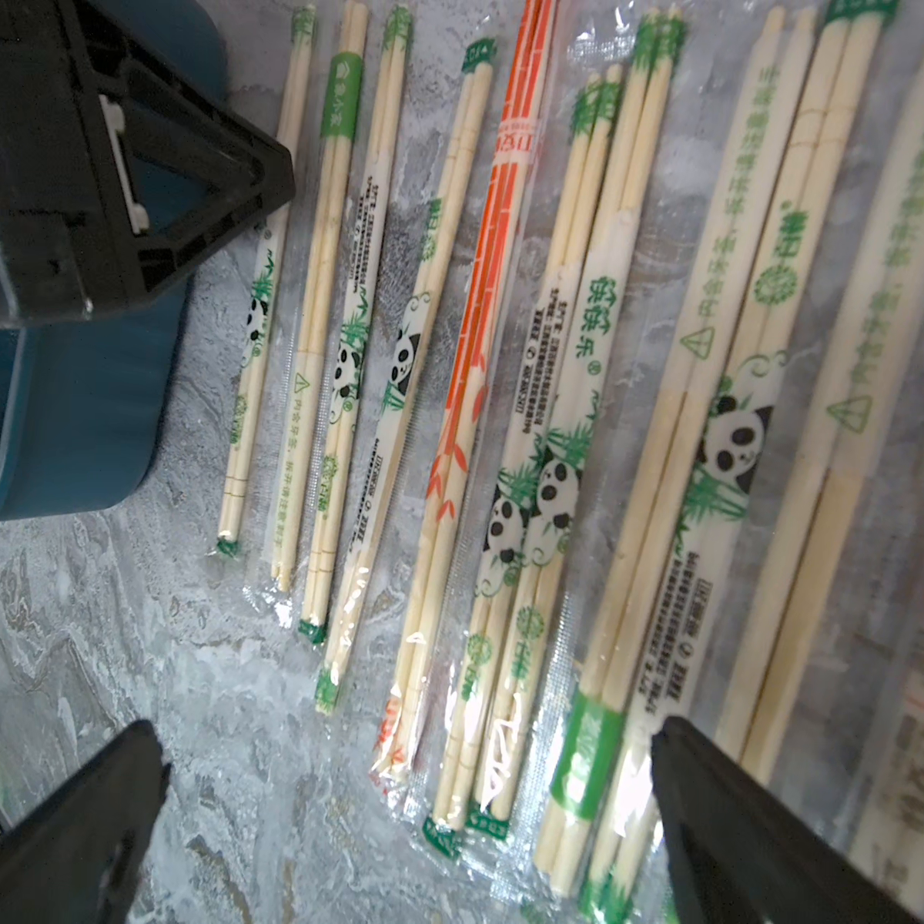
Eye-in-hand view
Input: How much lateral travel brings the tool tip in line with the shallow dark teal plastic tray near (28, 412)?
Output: For the shallow dark teal plastic tray near (28, 412): 143 millimetres to the left.
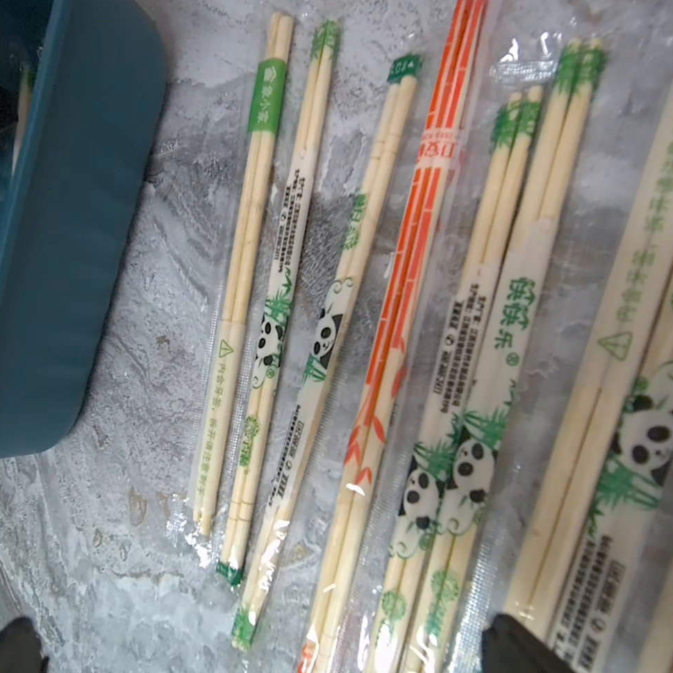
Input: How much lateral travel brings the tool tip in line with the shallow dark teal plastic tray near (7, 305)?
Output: For the shallow dark teal plastic tray near (7, 305): 109 millimetres to the left.
